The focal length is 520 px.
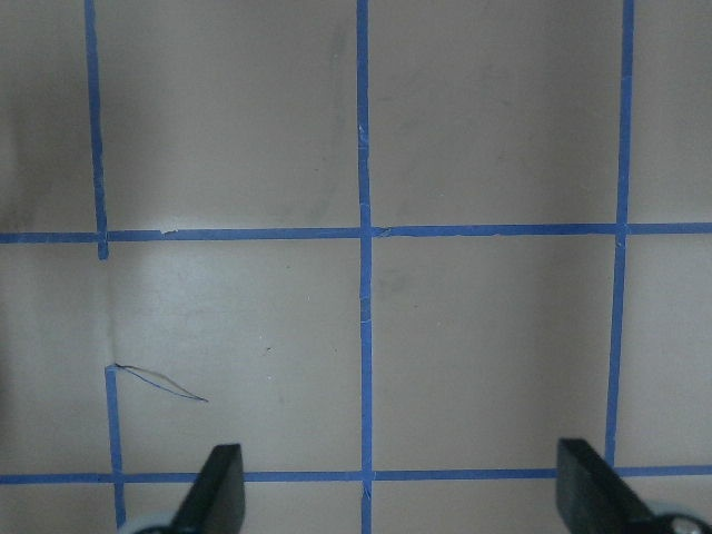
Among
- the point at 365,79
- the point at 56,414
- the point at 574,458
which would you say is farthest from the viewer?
the point at 56,414

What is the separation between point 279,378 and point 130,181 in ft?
0.756

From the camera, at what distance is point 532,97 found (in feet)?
1.532

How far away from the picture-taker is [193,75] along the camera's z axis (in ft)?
1.524

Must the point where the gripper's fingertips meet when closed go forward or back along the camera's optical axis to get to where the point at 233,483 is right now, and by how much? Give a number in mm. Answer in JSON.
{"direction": "back", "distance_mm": 25}

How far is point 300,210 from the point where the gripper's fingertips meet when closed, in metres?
0.344

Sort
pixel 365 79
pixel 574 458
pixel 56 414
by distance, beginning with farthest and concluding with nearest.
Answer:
pixel 56 414
pixel 365 79
pixel 574 458

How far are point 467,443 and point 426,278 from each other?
168mm

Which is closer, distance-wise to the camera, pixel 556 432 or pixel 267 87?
pixel 267 87

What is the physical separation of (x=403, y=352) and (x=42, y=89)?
40.9 centimetres

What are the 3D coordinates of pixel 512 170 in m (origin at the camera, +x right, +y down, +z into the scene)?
(0.141, -0.088, 0.475)

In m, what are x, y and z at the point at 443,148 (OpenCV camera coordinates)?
(0.078, -0.108, 0.472)

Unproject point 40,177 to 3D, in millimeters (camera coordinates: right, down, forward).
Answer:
(-293, -83, 476)

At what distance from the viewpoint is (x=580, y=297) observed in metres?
0.489

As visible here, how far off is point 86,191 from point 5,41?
150 mm

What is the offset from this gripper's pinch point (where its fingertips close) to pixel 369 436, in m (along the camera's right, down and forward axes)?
(0.000, 0.108, 0.346)

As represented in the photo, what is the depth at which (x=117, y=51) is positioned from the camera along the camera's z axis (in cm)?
46.2

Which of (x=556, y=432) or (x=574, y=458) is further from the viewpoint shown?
(x=556, y=432)

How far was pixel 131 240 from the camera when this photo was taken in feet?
1.583

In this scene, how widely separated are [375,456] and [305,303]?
16.7 centimetres

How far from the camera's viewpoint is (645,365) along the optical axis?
497mm

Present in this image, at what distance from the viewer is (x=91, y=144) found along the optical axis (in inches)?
18.57

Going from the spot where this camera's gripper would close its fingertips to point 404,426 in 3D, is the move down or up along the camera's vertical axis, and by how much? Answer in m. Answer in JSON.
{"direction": "down", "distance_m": 0.098}

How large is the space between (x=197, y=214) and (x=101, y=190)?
0.296 ft

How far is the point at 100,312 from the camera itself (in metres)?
0.491

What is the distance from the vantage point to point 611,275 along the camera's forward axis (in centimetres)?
48.7
